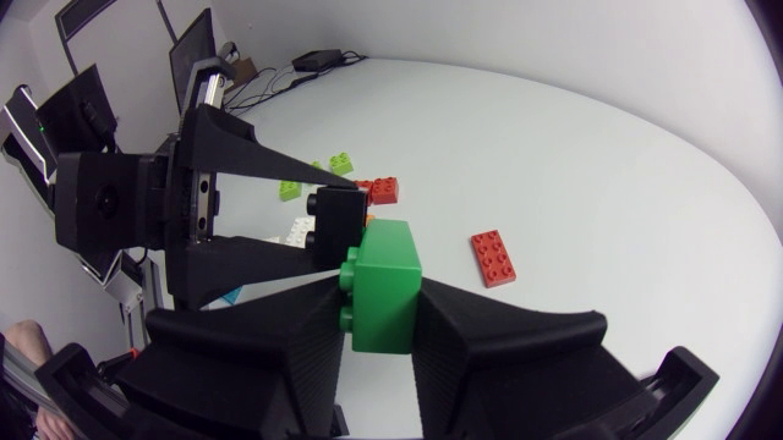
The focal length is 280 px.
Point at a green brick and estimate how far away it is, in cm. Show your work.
Location: (382, 287)
Edge pixels: (339, 286), (420, 286)
Size in pixels = 420 - 339 = 81 px
Actual size ≈ 2.4 cm
Depth = focal length * actual size / size in pixels = 280 * 2.4 / 81 = 8.3 cm
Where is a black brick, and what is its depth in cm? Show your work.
Location: (337, 226)
Edge pixels: (314, 227), (363, 230)
Size in pixels = sqrt((363 - 314)^2 + (230 - 227)^2) = 49 px
Actual size ≈ 1.9 cm
Depth = focal length * actual size / size in pixels = 280 * 1.9 / 49 = 10.9 cm
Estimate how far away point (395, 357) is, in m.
0.23
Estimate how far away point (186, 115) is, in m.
0.10
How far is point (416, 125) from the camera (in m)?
0.50
